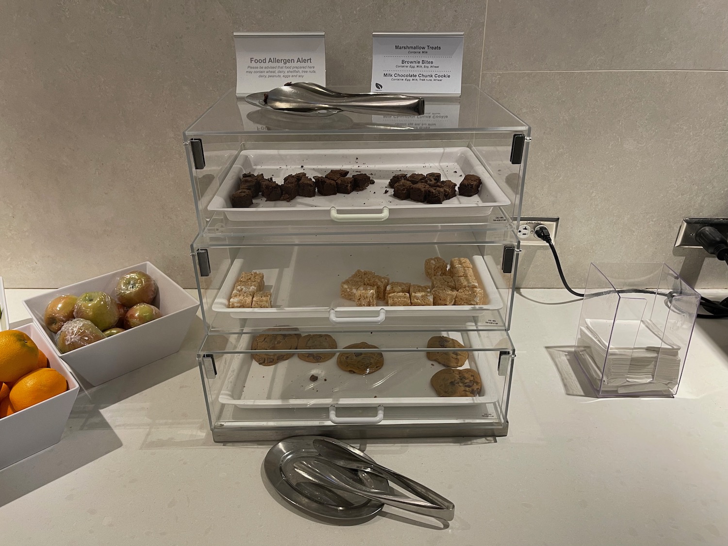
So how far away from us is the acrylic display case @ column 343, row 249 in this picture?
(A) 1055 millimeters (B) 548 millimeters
A
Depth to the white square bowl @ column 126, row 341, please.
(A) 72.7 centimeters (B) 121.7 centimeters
B
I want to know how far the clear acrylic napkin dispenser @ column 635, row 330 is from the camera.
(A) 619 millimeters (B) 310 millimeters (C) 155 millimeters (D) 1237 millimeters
D
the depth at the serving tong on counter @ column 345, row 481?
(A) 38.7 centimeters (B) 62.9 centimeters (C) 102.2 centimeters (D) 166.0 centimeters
C
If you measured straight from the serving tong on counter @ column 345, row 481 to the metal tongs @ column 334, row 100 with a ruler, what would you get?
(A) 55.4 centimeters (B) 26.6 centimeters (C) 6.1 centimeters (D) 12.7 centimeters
A
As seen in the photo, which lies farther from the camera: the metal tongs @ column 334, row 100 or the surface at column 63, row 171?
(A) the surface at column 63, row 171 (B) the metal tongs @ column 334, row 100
A
